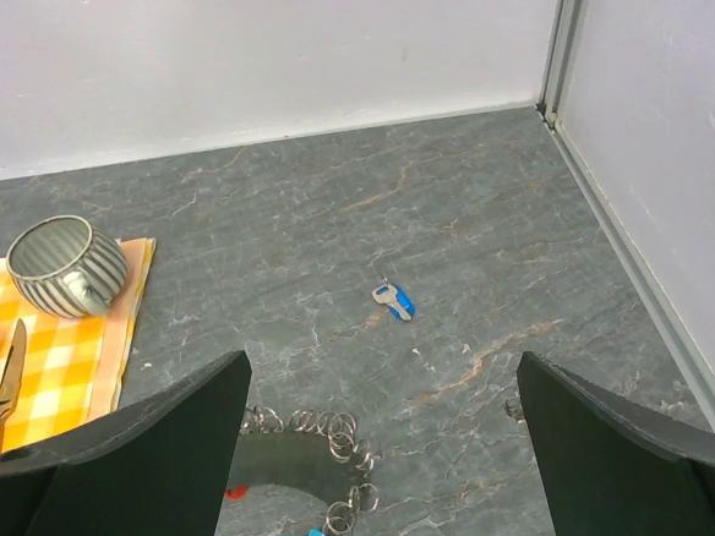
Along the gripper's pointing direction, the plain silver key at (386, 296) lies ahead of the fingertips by 24 cm.
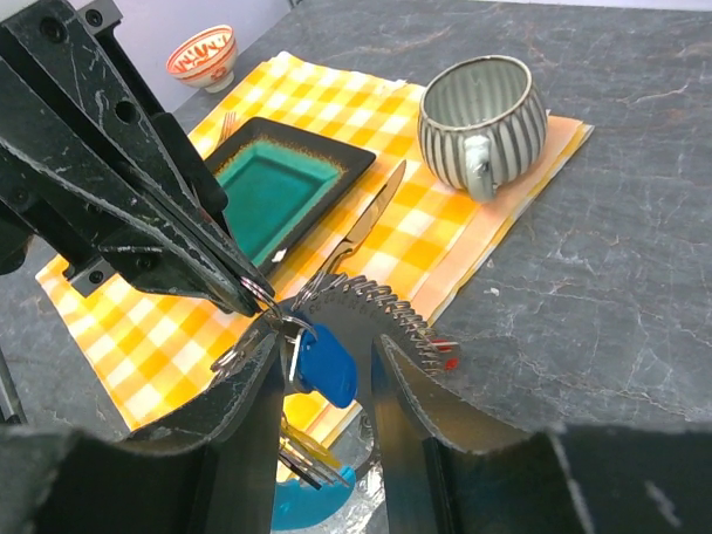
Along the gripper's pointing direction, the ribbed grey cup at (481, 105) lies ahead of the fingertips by 28 cm.
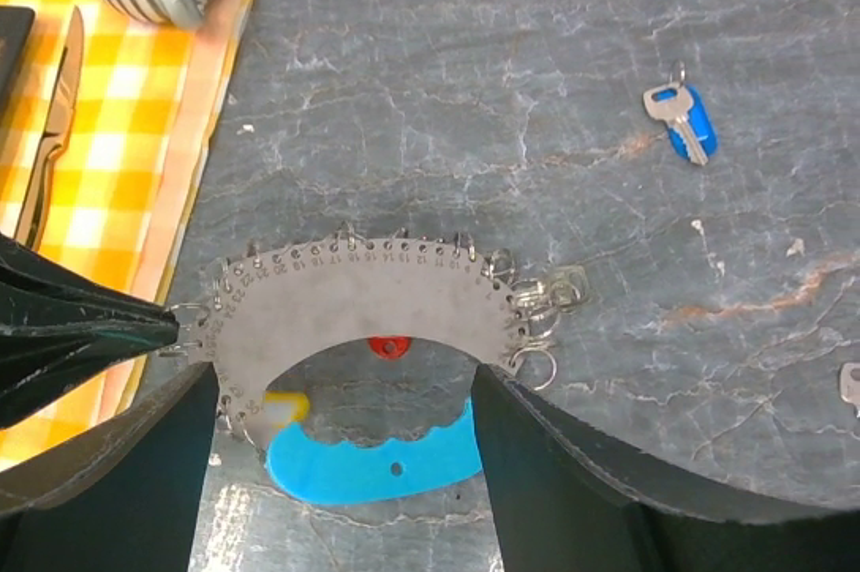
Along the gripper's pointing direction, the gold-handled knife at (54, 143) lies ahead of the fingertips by 26 cm.
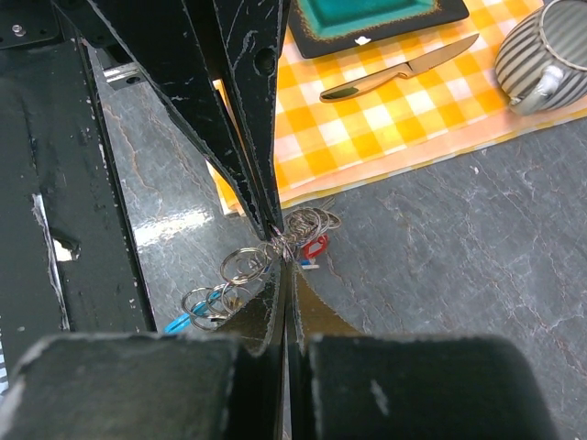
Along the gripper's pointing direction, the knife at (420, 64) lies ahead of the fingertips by 31 cm.
